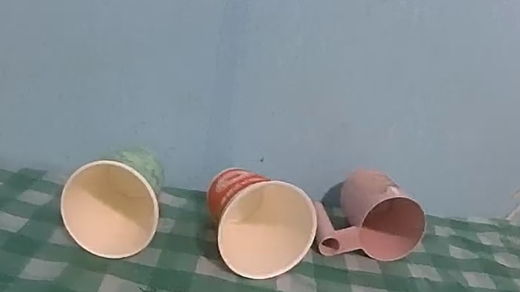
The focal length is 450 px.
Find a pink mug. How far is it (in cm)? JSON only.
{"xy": [387, 223], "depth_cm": 48.2}
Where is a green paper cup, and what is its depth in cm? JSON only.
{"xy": [110, 196], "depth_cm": 39.6}
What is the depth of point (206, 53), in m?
0.486
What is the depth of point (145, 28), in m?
0.471
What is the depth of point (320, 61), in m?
0.495
